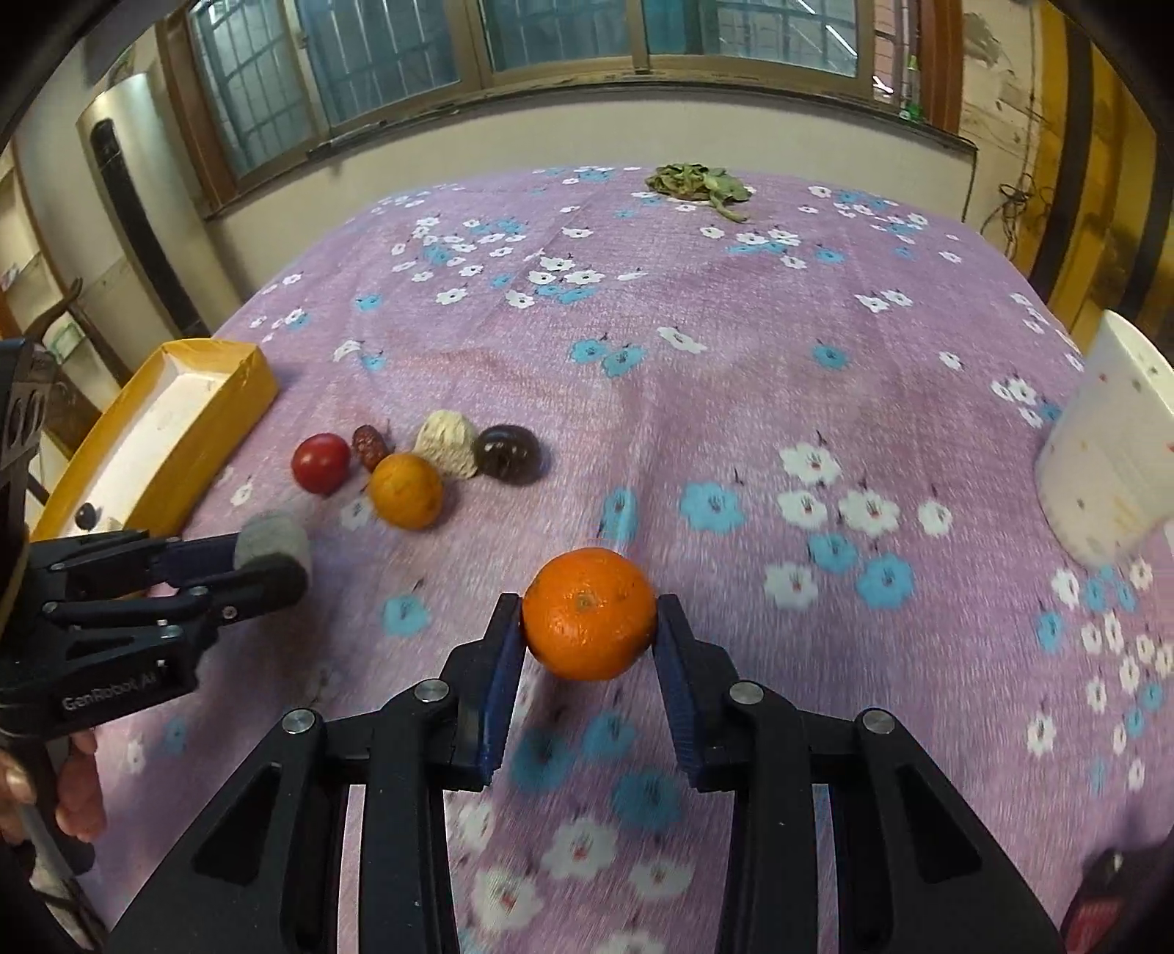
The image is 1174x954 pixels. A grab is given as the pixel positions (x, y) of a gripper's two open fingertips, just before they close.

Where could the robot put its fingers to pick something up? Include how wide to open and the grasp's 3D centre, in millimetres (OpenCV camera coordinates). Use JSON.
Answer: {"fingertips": [[356, 513], [485, 492]], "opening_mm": 62, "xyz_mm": [-70, 6, 181]}

